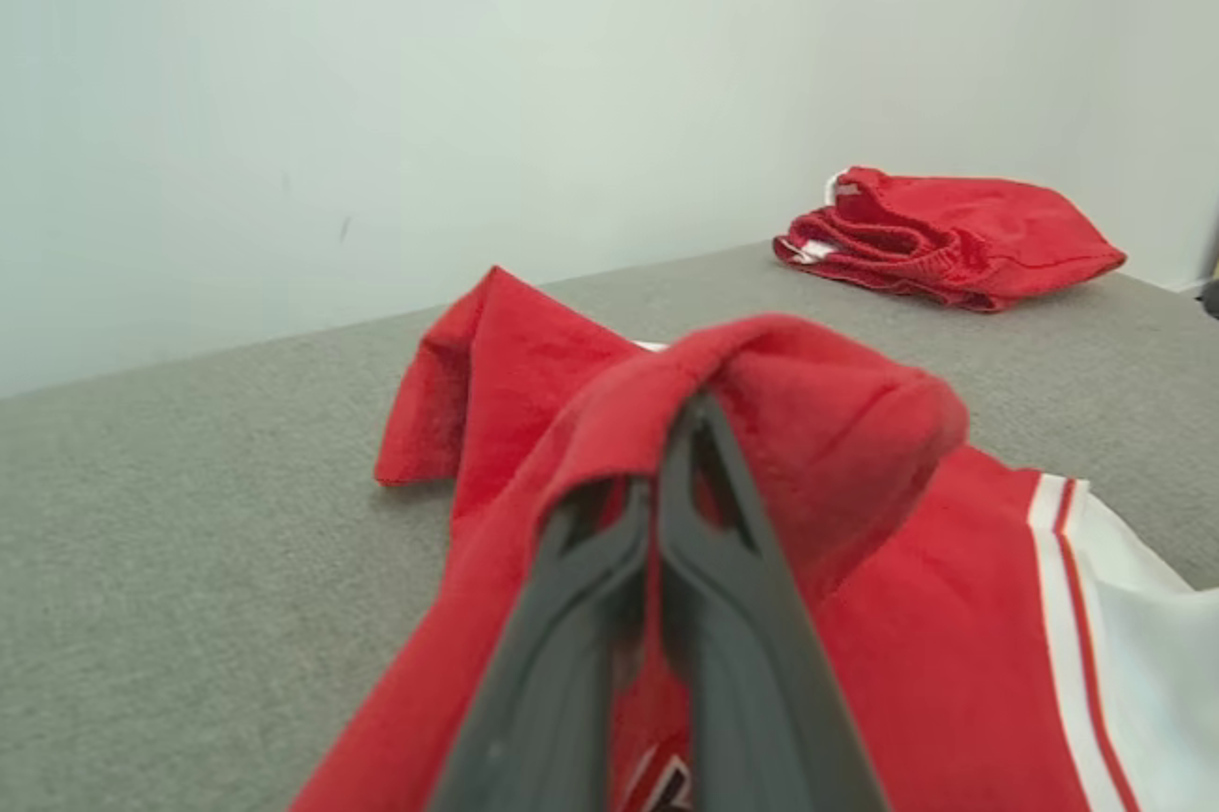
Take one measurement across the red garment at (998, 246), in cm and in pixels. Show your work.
True size ≈ 17.1 cm
Endpoints: (810, 212), (1114, 267)
Size in the image = √((1114 - 810)² + (267 - 212)²) = 309 px
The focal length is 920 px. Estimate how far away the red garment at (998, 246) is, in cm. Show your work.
Depth = focal length × true size / size in the image = 920 × 17.1 / 309 = 50.9 cm
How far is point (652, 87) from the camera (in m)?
0.65
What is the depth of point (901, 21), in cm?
76.4
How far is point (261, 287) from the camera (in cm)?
54.3
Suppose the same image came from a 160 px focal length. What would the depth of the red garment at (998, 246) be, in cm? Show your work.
Depth = focal length × true size / size in the image = 160 × 17.1 / 309 = 8.9 cm
